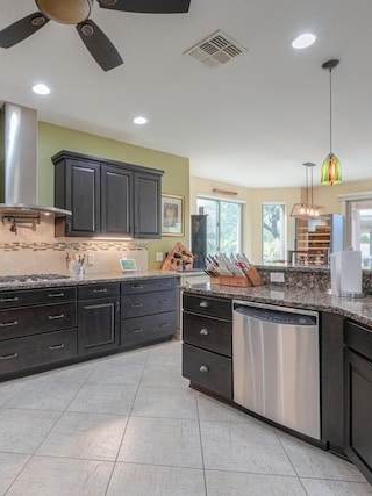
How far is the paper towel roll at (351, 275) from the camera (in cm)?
215.2
